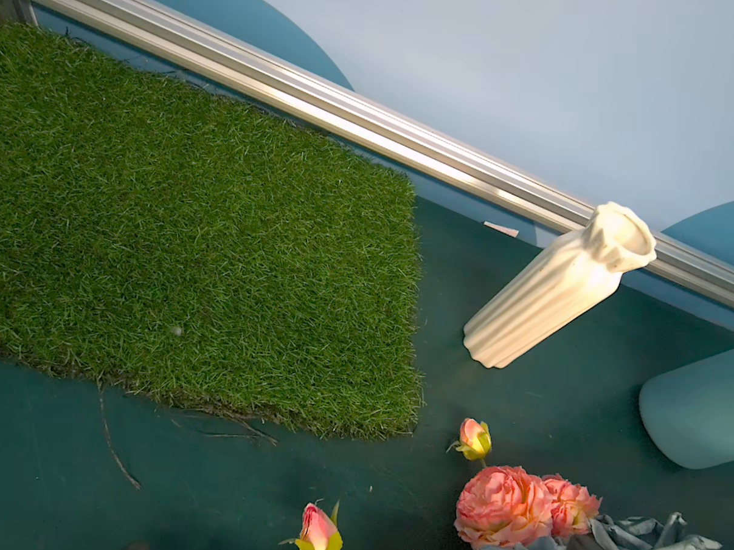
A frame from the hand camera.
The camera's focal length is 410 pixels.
To spot the white ribbed vase near the end of an edge-to-edge sweep of the photo, should the sweep begin at the right or left edge?
A: right
B: left
B: left
A caption banner slides in from one edge of the photo. From which edge, top or bottom, must it come to cover the pink bloom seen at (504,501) before the white ribbed vase?
A: top
B: bottom
B: bottom
If you were moving the pink bloom instead, would you move it left or right, as the camera sees it, to put it dead centre?
A: right
B: left
B: left
